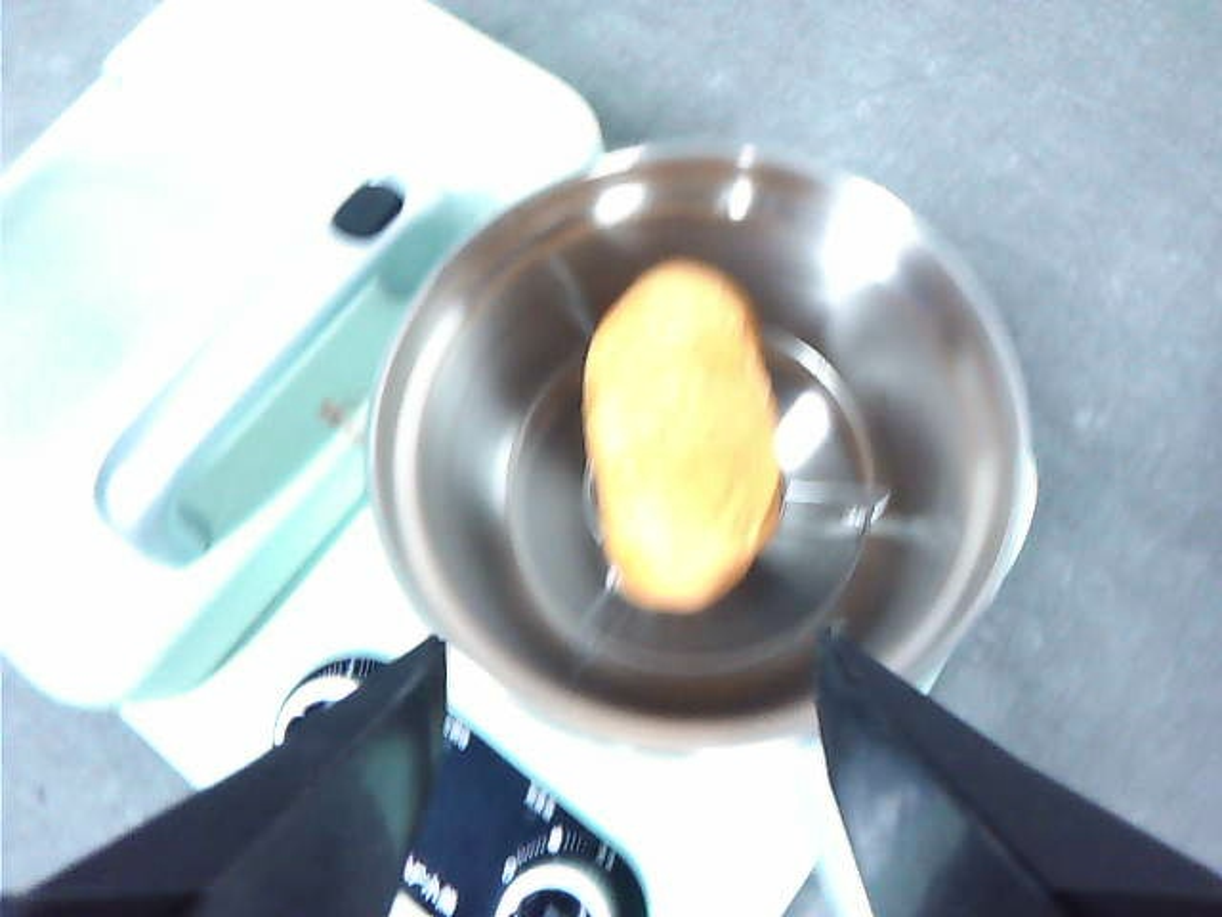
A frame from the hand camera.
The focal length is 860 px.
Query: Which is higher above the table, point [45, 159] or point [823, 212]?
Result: Point [823, 212]
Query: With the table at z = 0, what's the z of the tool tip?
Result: 211 mm
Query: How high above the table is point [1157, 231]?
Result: 0 mm
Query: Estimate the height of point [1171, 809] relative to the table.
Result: 0 mm
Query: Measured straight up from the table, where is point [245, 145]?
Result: 89 mm
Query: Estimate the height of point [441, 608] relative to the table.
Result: 135 mm
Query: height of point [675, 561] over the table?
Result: 134 mm
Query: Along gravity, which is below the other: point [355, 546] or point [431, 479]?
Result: Point [355, 546]
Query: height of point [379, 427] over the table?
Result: 144 mm
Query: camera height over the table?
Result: 337 mm
